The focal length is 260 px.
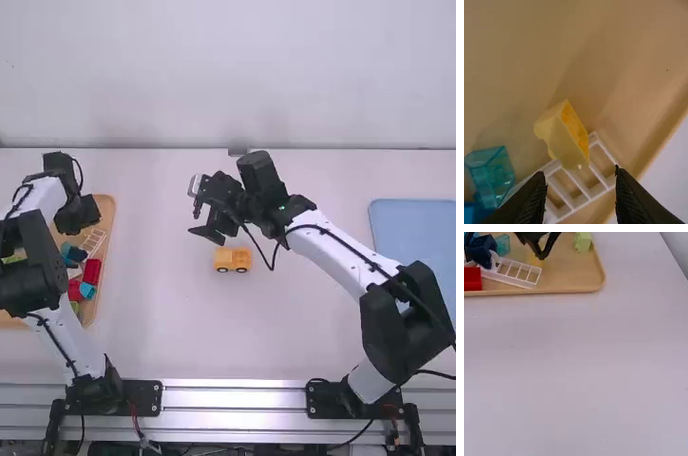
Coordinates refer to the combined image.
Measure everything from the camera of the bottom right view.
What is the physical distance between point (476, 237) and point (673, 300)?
1.137 ft

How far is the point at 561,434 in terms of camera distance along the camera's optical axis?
307 mm

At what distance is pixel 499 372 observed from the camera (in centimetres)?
33.0

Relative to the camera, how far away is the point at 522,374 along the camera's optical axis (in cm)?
33.5

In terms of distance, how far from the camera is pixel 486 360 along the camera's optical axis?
1.098ft

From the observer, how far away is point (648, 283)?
480 millimetres

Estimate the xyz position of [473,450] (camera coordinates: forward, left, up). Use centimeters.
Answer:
(27.7, 11.1, -11.6)

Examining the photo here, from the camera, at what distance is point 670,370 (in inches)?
15.30

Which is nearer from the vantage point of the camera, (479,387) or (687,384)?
(479,387)

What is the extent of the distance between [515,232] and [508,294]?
9.1cm

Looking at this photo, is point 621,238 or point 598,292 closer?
point 598,292

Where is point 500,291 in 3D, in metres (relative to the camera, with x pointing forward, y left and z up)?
(0.385, 0.113, 0.079)

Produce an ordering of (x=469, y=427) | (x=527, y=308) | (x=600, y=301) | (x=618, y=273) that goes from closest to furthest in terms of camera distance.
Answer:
(x=469, y=427) < (x=527, y=308) < (x=600, y=301) < (x=618, y=273)

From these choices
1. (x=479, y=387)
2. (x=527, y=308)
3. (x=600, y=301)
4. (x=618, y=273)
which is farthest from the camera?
(x=618, y=273)

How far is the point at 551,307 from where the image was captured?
0.403 m

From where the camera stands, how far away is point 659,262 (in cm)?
52.2

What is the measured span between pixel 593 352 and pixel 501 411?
150 mm

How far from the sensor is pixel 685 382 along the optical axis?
0.384 meters

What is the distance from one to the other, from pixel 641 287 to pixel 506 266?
239 millimetres

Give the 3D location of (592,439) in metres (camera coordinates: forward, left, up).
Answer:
(0.312, -0.019, -0.113)

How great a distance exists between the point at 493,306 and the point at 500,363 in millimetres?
94

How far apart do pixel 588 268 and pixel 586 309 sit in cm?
9.4

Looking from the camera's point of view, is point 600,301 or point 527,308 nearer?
point 527,308
